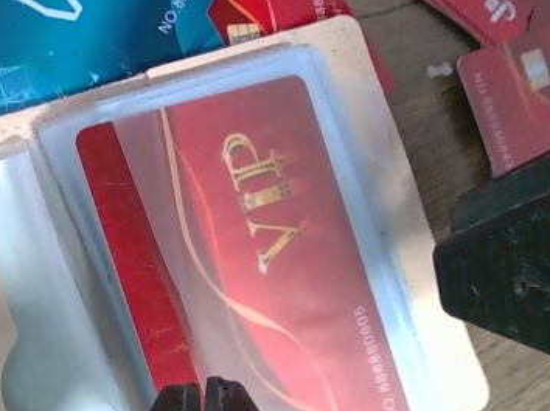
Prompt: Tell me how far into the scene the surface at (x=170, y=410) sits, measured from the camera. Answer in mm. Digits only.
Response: 78

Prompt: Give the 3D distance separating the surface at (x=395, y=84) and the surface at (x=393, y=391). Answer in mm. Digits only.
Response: 77

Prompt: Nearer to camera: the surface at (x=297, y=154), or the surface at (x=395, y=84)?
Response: surface at (x=297, y=154)

